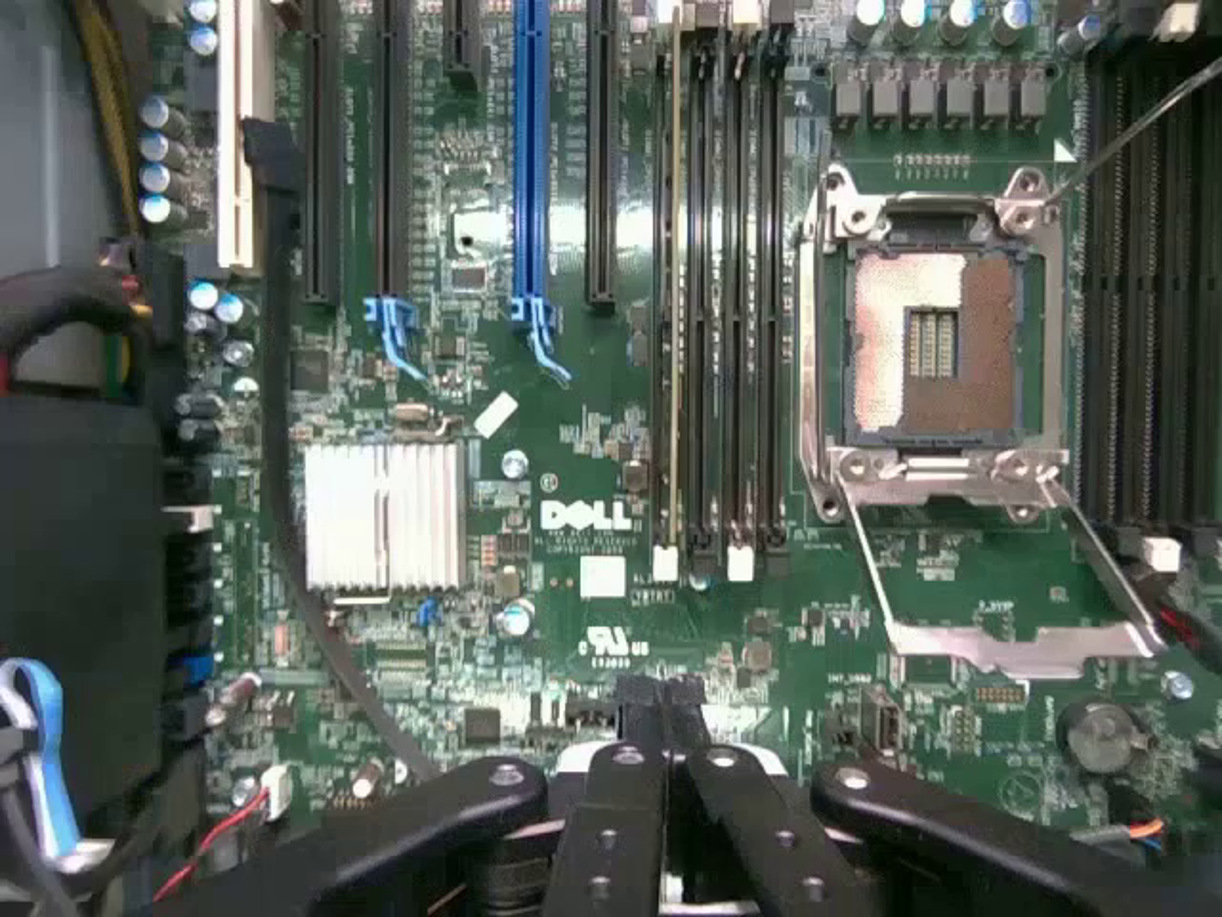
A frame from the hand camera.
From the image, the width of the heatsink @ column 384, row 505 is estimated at 4.4 centimeters.
